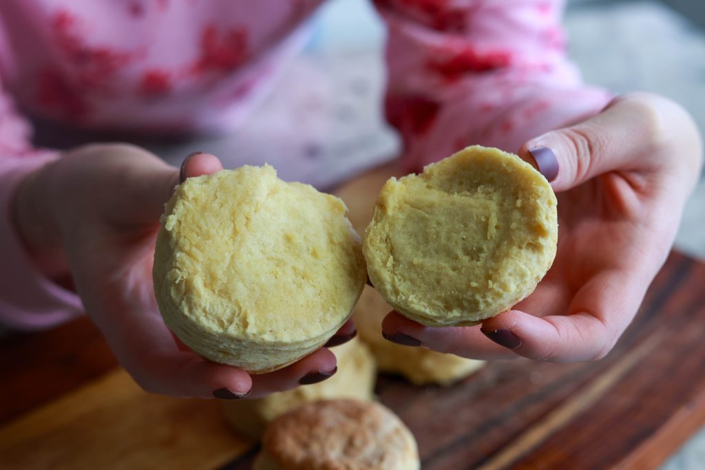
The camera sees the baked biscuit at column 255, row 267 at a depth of 285 mm.
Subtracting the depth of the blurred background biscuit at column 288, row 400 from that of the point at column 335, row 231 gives -93 mm.
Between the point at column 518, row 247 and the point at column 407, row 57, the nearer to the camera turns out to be the point at column 518, row 247.
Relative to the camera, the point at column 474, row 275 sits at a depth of 278 mm.
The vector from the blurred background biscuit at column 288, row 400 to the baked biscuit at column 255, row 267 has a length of 119 mm.
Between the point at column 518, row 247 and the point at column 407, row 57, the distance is 199 mm.
